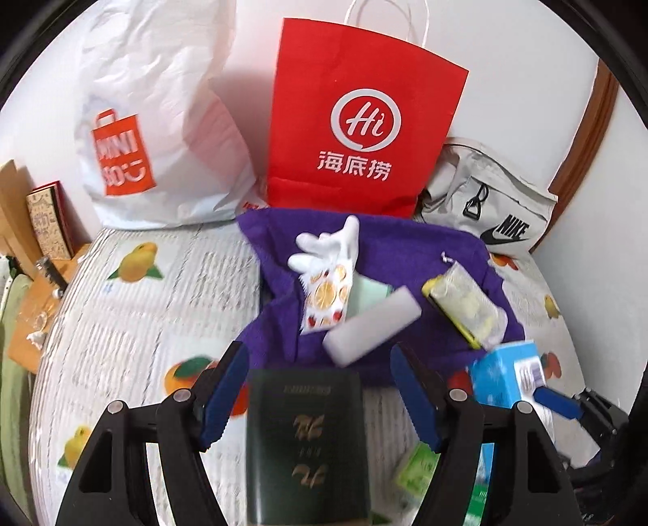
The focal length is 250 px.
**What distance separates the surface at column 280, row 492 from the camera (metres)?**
0.107 metres

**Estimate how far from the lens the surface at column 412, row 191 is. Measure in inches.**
13.0 inches

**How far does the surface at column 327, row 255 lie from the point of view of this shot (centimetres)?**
25.7 centimetres

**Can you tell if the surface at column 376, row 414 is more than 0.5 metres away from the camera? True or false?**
false

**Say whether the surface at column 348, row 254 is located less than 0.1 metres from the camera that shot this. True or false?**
false

